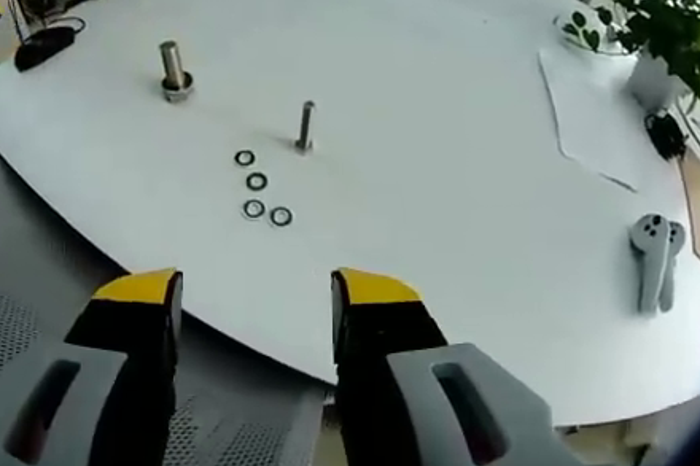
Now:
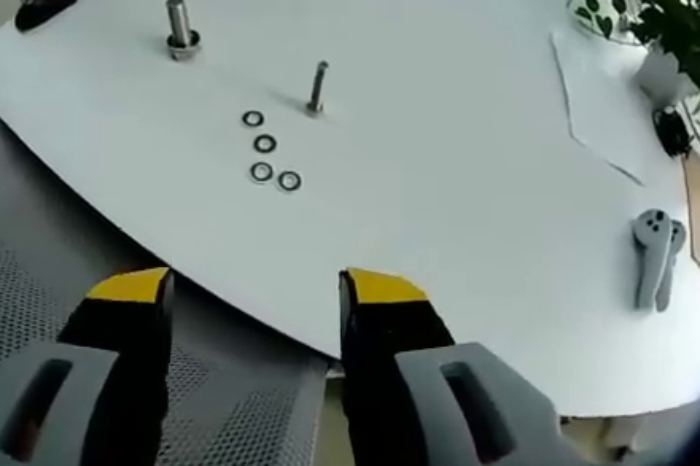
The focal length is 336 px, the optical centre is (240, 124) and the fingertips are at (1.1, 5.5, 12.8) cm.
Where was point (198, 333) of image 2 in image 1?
[194, 362]
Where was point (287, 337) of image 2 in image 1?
[283, 366]
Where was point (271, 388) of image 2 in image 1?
[267, 413]
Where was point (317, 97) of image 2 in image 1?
[306, 135]
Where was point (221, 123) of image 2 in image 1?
[214, 163]
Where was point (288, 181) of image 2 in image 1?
[279, 217]
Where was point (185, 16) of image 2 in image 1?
[178, 58]
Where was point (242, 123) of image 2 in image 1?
[234, 162]
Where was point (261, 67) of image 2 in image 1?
[252, 107]
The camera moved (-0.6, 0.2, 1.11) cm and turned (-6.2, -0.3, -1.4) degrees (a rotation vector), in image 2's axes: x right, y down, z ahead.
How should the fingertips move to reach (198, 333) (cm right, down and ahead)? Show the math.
Same point in image 1: (194, 362)
Lens distortion: too large to triangulate
Estimated depth ≈ 20.5 cm
Right of the camera ≈ -3.0 cm
Down from the camera ≈ 14.9 cm
From the fingertips = (right, down, depth) - fingertips = (-3.0, 14.9, 20.5) - (1.1, 5.5, 12.8) = (-4.1, 9.4, 7.7) cm
Between the fingers? no
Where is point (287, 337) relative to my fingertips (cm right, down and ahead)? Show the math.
Same point in image 1: (283, 366)
Lens distortion: too large to triangulate
Estimated depth ≈ 20.1 cm
Right of the camera ≈ 3.3 cm
Down from the camera ≈ 15.1 cm
From the fingertips = (right, down, depth) - fingertips = (3.3, 15.1, 20.1) - (1.1, 5.5, 12.8) = (2.2, 9.6, 7.3) cm
Between the fingers? no
